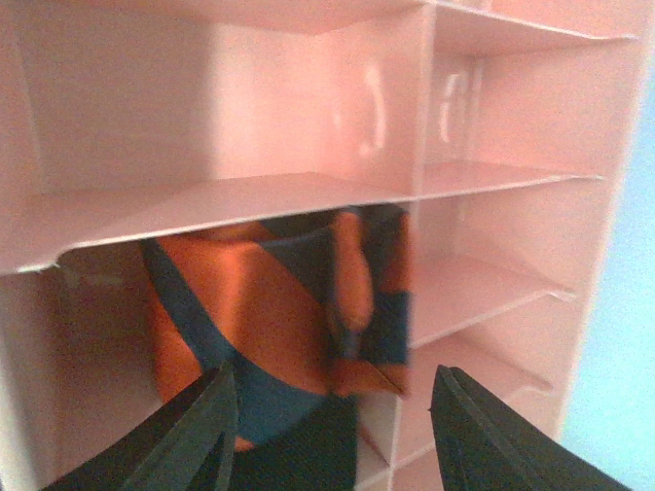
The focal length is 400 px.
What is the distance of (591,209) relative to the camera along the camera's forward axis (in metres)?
0.191

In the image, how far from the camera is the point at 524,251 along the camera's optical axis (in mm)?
222

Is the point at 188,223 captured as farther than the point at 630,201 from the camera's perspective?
No

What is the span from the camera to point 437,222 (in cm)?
23.9

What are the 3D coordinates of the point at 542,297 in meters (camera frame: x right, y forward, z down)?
(0.117, 0.218, 0.028)

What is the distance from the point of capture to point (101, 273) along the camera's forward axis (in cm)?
14.7

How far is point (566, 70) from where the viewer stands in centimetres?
18.9

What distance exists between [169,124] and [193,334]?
8.3 centimetres

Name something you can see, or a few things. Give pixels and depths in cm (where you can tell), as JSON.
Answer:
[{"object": "tie", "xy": [266, 307]}, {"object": "pink tray", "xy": [256, 194], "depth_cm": 13.3}]

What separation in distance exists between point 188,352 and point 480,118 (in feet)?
0.658

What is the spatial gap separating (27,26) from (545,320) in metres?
0.255

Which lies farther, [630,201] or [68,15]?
[630,201]

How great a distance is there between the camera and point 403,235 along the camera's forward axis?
110mm

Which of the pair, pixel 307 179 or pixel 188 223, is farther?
pixel 307 179

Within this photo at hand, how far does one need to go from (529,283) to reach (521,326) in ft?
0.106

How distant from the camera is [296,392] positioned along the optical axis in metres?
0.114

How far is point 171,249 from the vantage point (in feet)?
0.338

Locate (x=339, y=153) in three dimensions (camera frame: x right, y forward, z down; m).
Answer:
(0.005, 0.165, -0.038)
